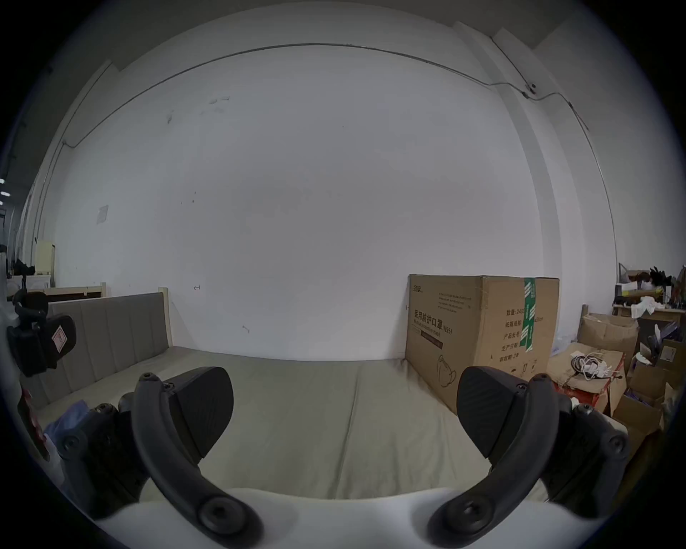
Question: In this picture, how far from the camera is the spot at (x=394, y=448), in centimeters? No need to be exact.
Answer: Approximately 41cm.

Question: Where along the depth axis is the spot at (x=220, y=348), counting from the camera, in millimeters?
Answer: Maybe 1022mm.

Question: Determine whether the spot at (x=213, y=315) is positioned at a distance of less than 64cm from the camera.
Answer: no

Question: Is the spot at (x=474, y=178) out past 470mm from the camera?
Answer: yes

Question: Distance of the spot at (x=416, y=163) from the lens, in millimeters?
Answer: Close to 1123mm.

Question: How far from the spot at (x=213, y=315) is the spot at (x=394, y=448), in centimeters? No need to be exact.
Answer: That's roughly 112cm.

